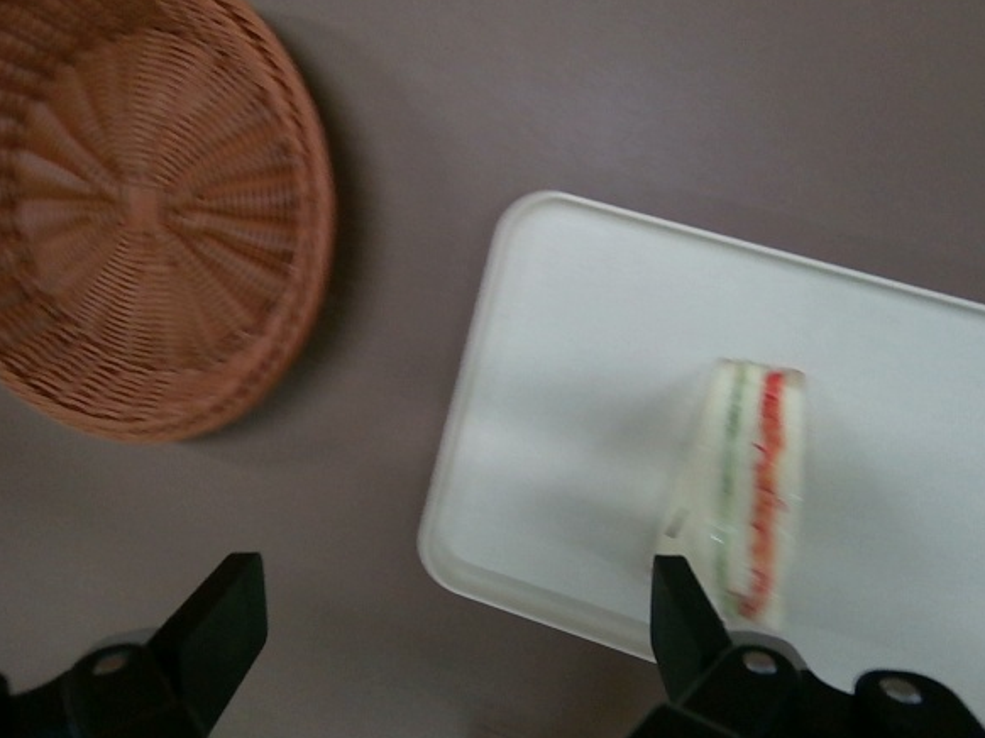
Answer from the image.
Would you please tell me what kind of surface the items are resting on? They are resting on a plain, smooth, greyish-brown surface.
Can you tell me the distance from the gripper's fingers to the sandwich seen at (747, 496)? About 28.1 cm from the sandwich seen at (747, 496).
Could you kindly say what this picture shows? It shows a round woven basket and a pale tray holding what looks like a wrapped sandwich, with black gripper fingers visible along the bottom edge.
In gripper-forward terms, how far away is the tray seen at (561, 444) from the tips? 24.6 cm from the fingertips.
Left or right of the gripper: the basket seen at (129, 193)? Left.
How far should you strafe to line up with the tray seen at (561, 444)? 4.4 cm to the right, approximately.
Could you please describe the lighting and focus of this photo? Dim and slightly blurry.
